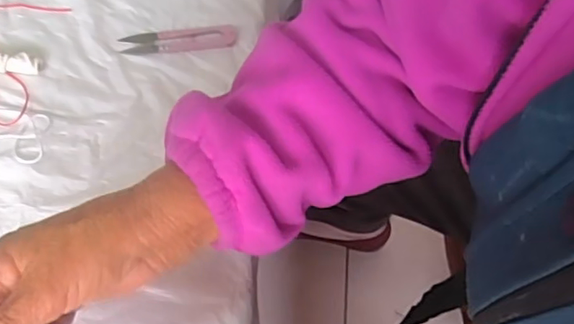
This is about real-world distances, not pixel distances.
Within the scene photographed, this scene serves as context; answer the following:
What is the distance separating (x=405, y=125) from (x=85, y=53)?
28.8 cm

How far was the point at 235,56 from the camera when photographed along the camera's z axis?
1.584 ft

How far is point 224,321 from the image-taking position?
1.271ft

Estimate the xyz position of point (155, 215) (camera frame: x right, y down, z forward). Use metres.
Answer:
(-0.071, 0.029, 0.287)

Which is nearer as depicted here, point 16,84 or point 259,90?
point 259,90

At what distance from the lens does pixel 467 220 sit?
1.508ft

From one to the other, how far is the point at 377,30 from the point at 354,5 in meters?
0.02

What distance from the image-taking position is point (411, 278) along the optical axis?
852mm

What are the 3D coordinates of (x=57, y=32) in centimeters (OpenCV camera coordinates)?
(-20.8, -11.8, 46.9)

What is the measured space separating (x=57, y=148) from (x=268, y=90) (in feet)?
0.70

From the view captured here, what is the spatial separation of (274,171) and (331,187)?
4.5 cm

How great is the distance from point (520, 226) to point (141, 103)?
0.32m

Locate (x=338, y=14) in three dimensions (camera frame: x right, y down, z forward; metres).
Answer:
(0.029, -0.086, 0.325)

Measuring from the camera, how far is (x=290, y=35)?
32.7 cm

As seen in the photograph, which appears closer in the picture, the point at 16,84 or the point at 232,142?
the point at 232,142

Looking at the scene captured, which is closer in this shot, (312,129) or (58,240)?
(58,240)

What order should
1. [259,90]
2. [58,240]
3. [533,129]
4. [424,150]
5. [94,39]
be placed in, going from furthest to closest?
1. [94,39]
2. [424,150]
3. [259,90]
4. [58,240]
5. [533,129]

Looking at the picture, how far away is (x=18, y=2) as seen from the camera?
18.88 inches

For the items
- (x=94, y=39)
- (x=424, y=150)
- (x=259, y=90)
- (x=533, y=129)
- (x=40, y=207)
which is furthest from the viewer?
(x=94, y=39)

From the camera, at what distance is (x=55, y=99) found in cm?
44.2

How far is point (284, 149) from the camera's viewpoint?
0.30 meters

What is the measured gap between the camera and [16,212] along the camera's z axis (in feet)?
1.31

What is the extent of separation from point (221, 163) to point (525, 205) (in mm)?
144
